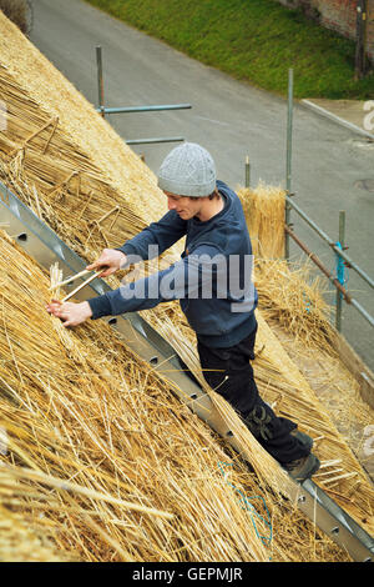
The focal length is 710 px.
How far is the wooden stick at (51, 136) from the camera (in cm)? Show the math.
Opposite edges: (56, 117), (45, 153)
Real size ≈ 14.8 cm
Size in the image = sqrt((56 - 45)^2 + (153 - 117)^2) = 38 px
Distance = focal length * real size / size in the image = 710 * 14.8 / 38 = 276.5 cm
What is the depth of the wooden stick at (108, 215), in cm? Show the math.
Opposite edges: (96, 223), (120, 207)
Real size ≈ 11.4 cm
Size in the image = sqrt((120 - 96)^2 + (223 - 207)^2) = 29 px
Distance = focal length * real size / size in the image = 710 * 11.4 / 29 = 279.1 cm
